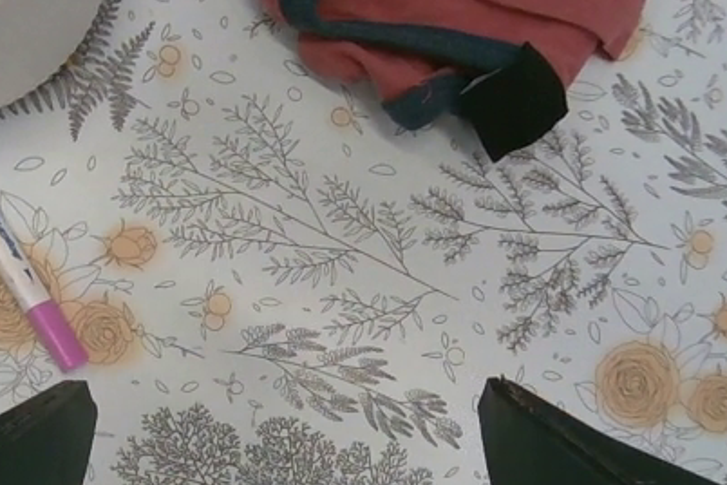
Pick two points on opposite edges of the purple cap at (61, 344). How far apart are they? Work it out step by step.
Real span ≈ 3.0 cm
Opposite edges: (38, 304), (75, 367)
Span in pixels = √((75 - 38)² + (367 - 304)²) = 73 px
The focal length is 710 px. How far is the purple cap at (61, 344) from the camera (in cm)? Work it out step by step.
Distance from the camera = focal length · real span / span in pixels = 710 · 3.0 / 73 = 29.2 cm
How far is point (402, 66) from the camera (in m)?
0.284
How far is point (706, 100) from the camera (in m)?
0.321
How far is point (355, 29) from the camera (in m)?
0.285
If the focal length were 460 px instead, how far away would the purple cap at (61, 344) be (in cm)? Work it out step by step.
Distance from the camera = focal length · real span / span in pixels = 460 · 3.0 / 73 = 18.9 cm
